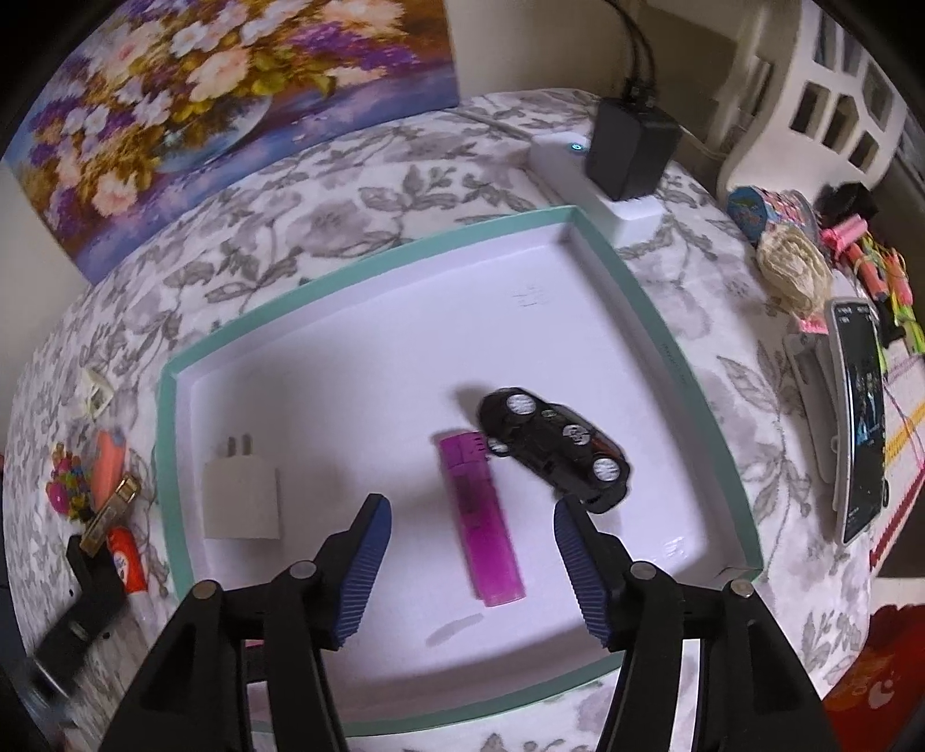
Which of the white charger block @ [241, 505] or the black adapter @ [626, 147] could be slid left, as the camera sees it, without getting any closer to the other?

the white charger block

Cropping slivers off the image's upper edge, which object is lost sooner, the black adapter @ [626, 147] or the white charger block @ [241, 505]?

the black adapter

Would the NumPy slice img[:, :img.shape[1] // 2] include the part of the teal-rimmed white tray @ [664, 342]?

no

Should someone behind the camera, looking the same way, grab the teal-rimmed white tray @ [664, 342] with their right or left hand if they want to reach across their body?

left

Sliding the white charger block @ [241, 505] straight sideways out of the frame, which way is the shorter trip, left or right?

left

